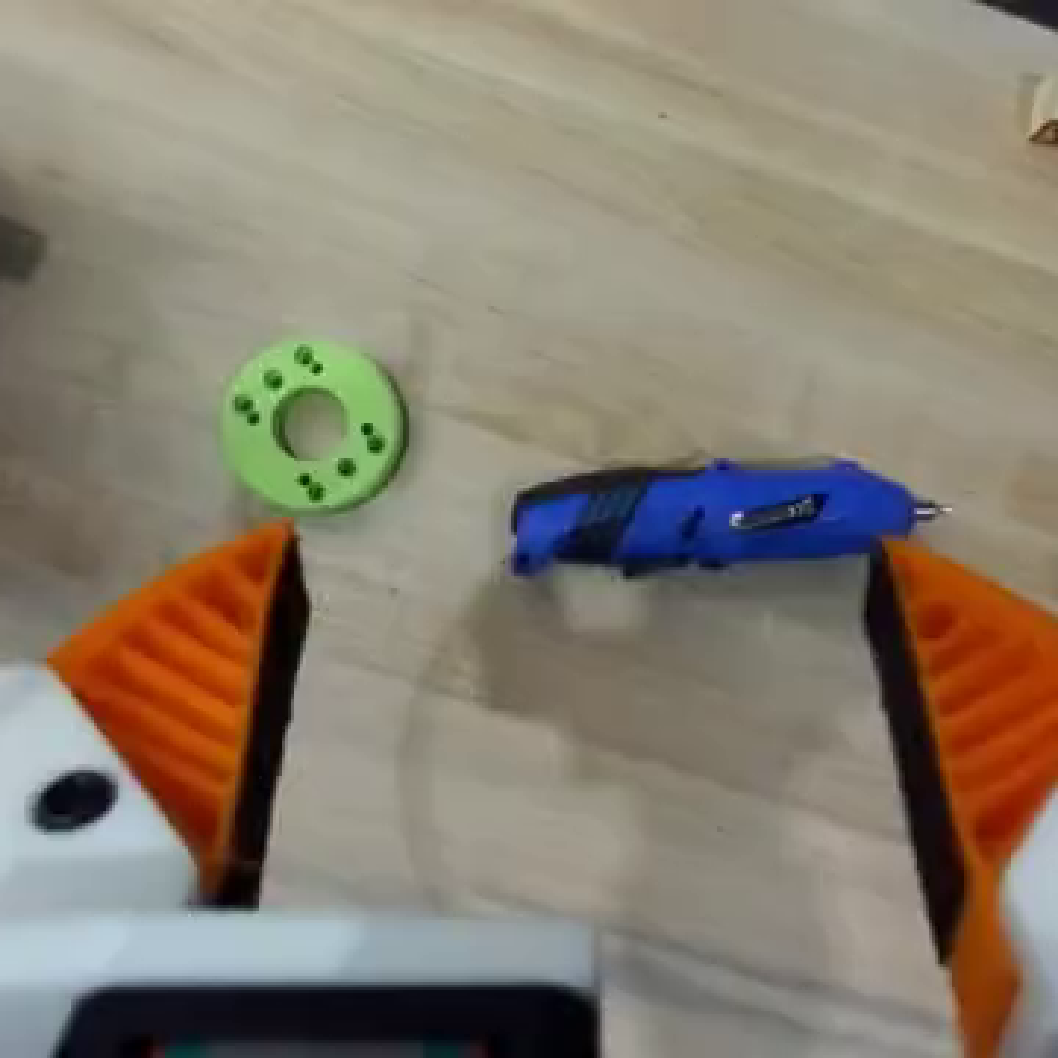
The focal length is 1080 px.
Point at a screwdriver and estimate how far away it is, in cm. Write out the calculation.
Position in the image: (712, 515)
Edges: (513, 531), (920, 499)
Size in the image = √((920 − 513)² + (531 − 499)²) = 408 px
True size ≈ 20.1 cm
Depth = focal length × true size ÷ size in the image = 1080 × 20.1 ÷ 408 = 53.2 cm
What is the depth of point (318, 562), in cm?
55.1
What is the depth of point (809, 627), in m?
0.565
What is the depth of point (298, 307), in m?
0.559
